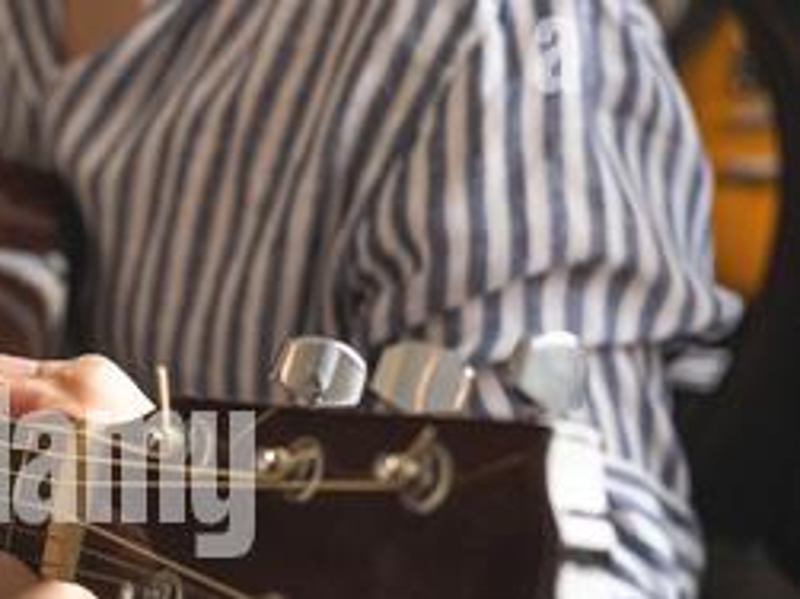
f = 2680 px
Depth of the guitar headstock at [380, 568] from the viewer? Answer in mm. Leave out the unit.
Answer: 651
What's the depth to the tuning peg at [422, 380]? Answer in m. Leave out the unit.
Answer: 0.638
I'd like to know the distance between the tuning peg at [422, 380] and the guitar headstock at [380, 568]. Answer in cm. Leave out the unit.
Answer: 4.8
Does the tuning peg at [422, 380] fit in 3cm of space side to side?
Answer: Yes.
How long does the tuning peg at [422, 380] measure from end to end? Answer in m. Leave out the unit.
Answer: 0.023
